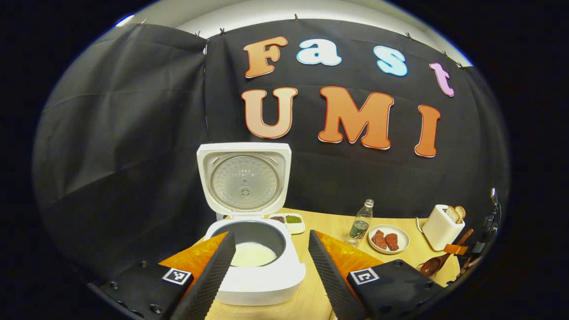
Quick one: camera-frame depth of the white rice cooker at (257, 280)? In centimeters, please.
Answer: Maybe 22 cm.
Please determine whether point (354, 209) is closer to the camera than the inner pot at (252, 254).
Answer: No.
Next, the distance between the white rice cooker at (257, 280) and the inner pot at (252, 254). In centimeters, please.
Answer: Around 23 cm, point to point.
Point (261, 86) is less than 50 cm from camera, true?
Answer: No.
